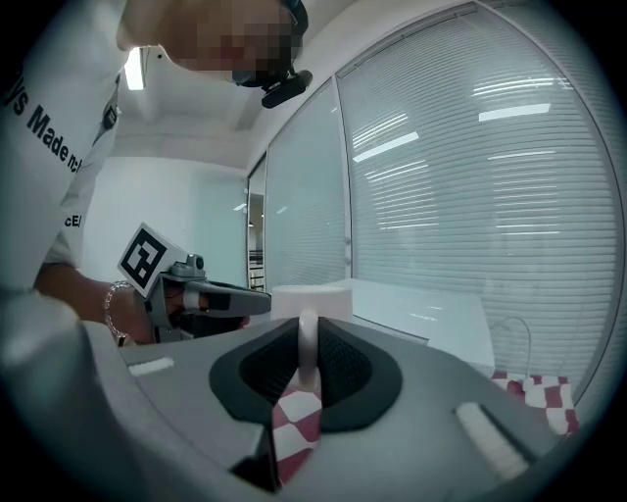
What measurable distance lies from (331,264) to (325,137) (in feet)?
2.61

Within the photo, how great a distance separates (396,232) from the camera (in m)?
0.53

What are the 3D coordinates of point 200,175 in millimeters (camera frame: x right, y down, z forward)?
(-1937, -1231, 2018)

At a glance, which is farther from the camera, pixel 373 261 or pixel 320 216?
pixel 320 216

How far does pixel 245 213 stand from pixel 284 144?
5.207ft

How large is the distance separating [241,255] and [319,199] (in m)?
2.10

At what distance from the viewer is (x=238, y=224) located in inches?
95.62

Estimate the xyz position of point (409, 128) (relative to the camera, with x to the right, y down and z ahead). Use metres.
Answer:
(0.393, -0.485, 0.440)

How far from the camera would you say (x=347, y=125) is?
0.68 m

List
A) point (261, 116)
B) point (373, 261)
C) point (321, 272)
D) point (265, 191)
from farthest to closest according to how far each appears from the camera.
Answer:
point (261, 116)
point (265, 191)
point (321, 272)
point (373, 261)

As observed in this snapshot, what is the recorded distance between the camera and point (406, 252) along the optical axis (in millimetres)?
496

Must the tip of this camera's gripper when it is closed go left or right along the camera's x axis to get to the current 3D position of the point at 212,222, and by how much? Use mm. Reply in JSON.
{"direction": "left", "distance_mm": 1681}

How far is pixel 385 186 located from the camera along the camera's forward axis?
21.72 inches

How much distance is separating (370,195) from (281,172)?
3.346 feet

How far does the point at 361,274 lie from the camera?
646 mm

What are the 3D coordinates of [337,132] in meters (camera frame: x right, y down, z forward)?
(0.141, -0.676, 0.734)

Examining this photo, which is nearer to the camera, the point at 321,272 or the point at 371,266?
the point at 371,266

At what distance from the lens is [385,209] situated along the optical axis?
1.831ft

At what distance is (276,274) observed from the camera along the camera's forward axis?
1349 millimetres

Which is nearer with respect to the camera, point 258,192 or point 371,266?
point 371,266

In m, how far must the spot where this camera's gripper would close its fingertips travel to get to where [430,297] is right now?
0.43

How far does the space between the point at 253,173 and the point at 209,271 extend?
182.1cm

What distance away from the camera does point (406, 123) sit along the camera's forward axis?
446 millimetres

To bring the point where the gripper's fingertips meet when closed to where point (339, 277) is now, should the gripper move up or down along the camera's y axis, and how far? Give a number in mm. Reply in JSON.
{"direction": "down", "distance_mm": 101}

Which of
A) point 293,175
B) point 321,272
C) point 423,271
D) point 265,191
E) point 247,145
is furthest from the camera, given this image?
point 247,145

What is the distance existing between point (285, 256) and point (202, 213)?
1.92m

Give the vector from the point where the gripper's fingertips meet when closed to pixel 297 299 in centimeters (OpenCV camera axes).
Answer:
(-0.5, -1.3, 0.3)
